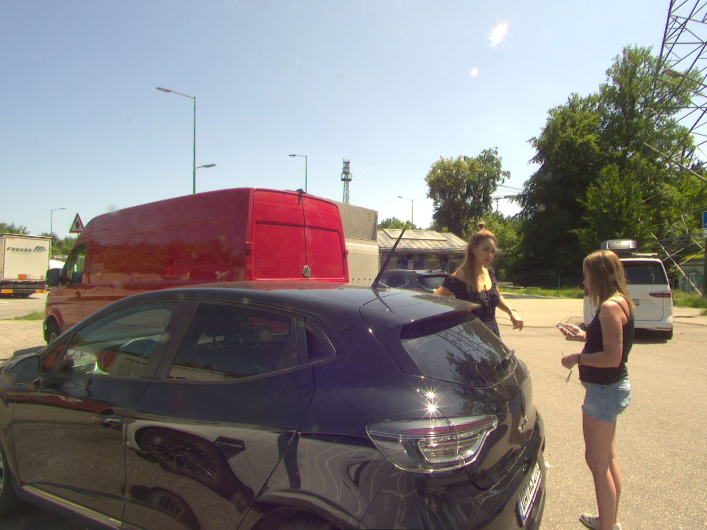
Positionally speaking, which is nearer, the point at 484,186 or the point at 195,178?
the point at 195,178

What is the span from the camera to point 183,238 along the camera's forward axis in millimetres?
5773

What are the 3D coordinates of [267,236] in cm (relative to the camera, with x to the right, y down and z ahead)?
(-100, -33, 517)

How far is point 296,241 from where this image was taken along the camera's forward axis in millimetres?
5485

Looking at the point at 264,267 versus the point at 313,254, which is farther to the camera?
the point at 313,254

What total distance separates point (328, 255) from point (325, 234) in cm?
27

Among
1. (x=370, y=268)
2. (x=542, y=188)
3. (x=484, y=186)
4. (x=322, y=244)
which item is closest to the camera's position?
(x=322, y=244)

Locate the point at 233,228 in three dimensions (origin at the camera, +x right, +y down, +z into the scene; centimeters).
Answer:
(-139, -41, 514)

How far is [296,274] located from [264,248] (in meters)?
0.54

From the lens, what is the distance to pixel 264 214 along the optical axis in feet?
16.9

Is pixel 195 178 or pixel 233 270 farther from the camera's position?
pixel 195 178

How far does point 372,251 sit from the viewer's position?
30.8ft

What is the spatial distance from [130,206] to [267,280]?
10.6 feet

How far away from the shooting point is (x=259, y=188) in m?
5.19

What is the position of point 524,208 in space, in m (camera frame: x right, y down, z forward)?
(21.64, -6.84, 53.81)

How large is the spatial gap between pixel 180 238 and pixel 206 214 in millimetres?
585

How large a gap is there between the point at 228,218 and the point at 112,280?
2919mm

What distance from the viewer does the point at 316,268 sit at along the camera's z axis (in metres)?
5.70

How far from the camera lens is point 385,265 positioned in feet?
7.35

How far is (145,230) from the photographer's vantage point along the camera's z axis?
21.1 ft

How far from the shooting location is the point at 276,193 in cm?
534

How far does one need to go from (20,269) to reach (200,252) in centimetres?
3057

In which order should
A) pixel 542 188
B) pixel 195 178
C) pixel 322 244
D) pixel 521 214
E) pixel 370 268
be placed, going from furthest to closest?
pixel 521 214 → pixel 542 188 → pixel 195 178 → pixel 370 268 → pixel 322 244
